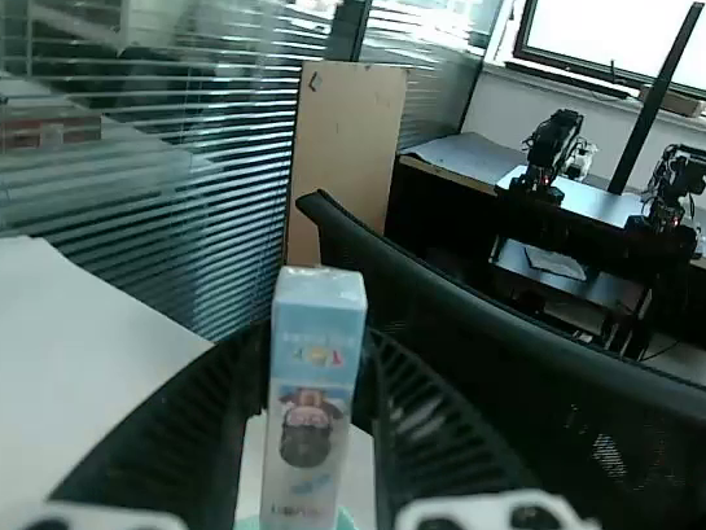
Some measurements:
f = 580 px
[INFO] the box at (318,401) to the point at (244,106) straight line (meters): 0.980
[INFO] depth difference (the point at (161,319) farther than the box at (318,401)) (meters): 0.543
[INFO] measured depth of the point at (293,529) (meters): 0.150
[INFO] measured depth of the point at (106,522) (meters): 0.071
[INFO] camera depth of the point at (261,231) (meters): 1.229
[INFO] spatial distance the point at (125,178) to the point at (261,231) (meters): 0.378
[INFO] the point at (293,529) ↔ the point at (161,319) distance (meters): 0.562
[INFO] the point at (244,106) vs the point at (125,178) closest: point at (125,178)
